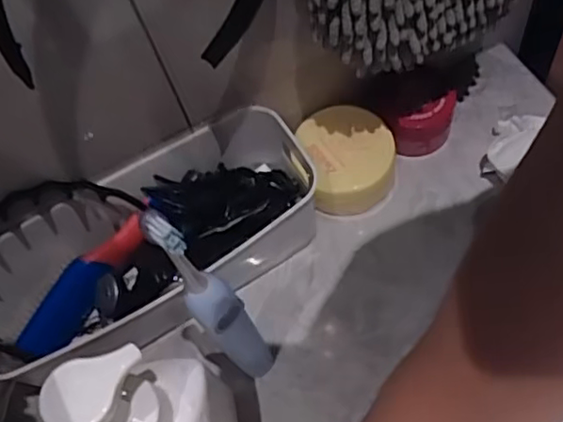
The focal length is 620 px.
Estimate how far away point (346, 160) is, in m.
0.51
